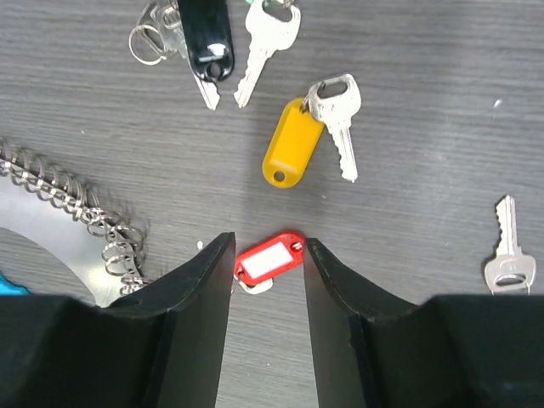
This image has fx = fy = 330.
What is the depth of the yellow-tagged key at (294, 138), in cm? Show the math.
True size ≈ 4.1 cm
Endpoints: (274, 184), (306, 112)
Size in the image = √((306 - 274)² + (184 - 112)²) = 79 px
Distance = focal length · true size / size in the image = 330 · 4.1 / 79 = 17.1 cm
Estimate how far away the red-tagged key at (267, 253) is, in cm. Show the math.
True size ≈ 2.2 cm
Endpoints: (262, 242), (278, 274)
Size in the image = √((278 - 262)² + (274 - 242)²) = 36 px
Distance = focal length · true size / size in the image = 330 · 2.2 / 36 = 20.2 cm
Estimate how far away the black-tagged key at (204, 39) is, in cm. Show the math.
True size ≈ 2.2 cm
Endpoints: (186, 42), (231, 36)
Size in the image = √((231 - 186)² + (42 - 36)²) = 45 px
Distance = focal length · true size / size in the image = 330 · 2.2 / 45 = 16.1 cm
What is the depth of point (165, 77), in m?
0.174
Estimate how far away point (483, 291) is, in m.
0.180
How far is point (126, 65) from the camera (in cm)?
17.6
